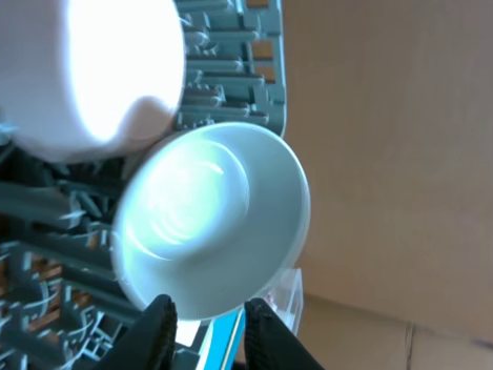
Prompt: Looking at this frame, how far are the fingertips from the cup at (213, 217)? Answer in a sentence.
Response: The fingertips are 0.121 m from the cup at (213, 217).

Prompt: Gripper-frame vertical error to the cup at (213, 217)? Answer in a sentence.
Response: The up/down move of the end effector in its own frame that lines it up with the cup at (213, 217) is 0.037 m down.

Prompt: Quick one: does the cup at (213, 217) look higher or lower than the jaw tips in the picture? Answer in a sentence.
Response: In the picture, the cup at (213, 217) appears higher than the jaw tips.

